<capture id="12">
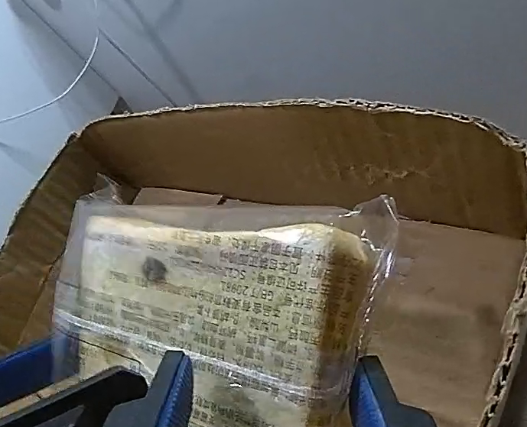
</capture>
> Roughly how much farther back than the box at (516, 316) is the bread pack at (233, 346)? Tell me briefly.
My estimate is 30 mm.
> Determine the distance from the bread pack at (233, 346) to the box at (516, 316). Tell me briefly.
I'd say 74 mm.
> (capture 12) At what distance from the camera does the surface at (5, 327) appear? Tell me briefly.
Its depth is about 250 mm.
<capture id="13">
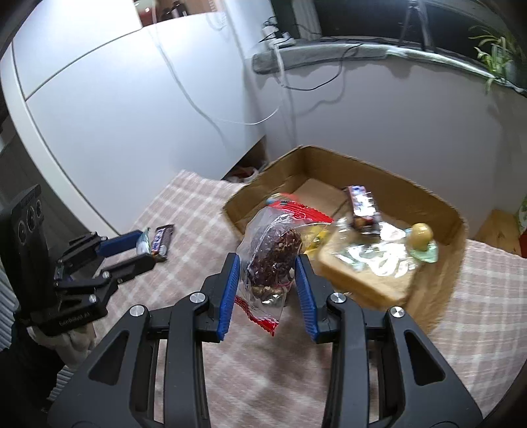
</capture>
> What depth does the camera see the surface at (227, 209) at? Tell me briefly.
Depth: 253 mm.
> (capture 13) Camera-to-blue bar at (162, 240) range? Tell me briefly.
306 mm or so.
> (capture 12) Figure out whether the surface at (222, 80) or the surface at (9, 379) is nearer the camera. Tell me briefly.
Going with the surface at (9, 379).
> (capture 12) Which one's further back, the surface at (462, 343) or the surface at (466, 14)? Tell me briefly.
I think the surface at (466, 14).
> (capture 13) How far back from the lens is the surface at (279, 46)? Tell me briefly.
It's about 527 mm away.
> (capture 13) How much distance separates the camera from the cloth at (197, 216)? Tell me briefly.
About 348 mm from the camera.
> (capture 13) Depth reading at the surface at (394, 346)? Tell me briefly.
I'd say 47 mm.
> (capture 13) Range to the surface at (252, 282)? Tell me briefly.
112 mm or so.
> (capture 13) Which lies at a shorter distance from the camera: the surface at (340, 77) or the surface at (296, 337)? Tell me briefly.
the surface at (296, 337)
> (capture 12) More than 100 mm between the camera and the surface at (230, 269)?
yes
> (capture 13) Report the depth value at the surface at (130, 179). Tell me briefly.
The surface at (130, 179) sits about 387 mm away.
